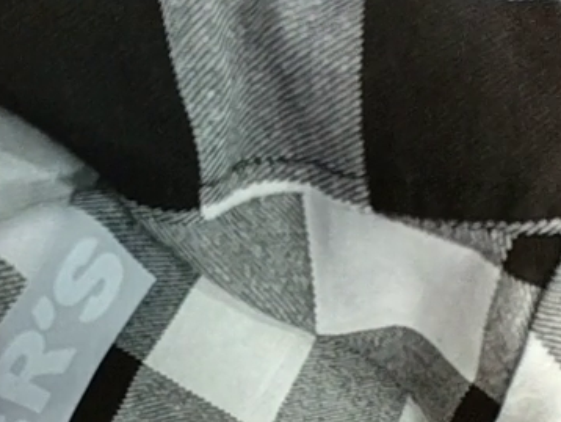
Q: Can you measure the point at [204, 181] to the point at [243, 181]? (Unit: centimetres) Format: JSON
A: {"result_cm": 0.9}
Q: Find the depth of the point at [151, 46]. (Unit: centimetres) Format: JSON
A: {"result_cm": 8.6}
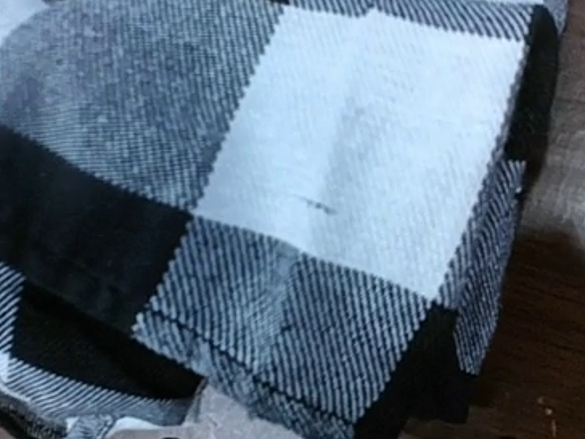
Q: Can you measure the point at [335, 185] to the point at [511, 325]? (Unit: centimetres) Format: JSON
A: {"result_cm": 6.3}
Q: Find the depth of the point at [349, 277]. (Unit: centimetres) Format: JSON
A: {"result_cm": 7.5}
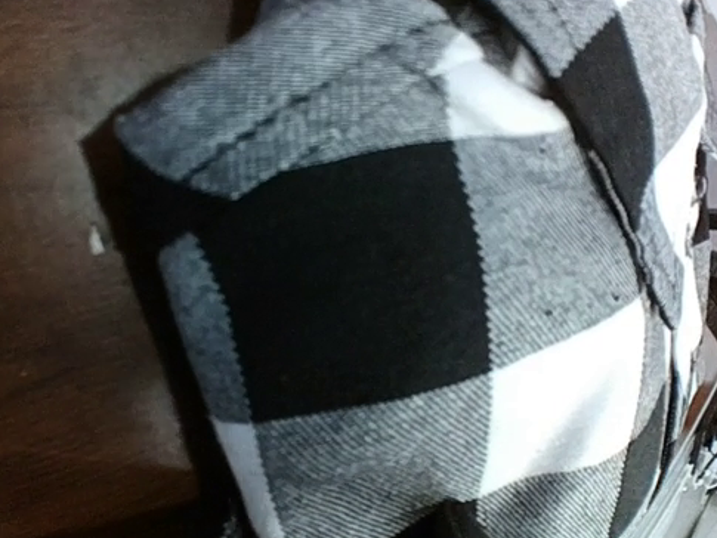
Q: Can you measure the point at [547, 424] to the point at [516, 150]? (Unit: centimetres) Format: JSON
A: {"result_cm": 4.8}
Q: Find the depth of the point at [516, 150]. (Unit: centimetres) Format: JSON
A: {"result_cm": 6.8}
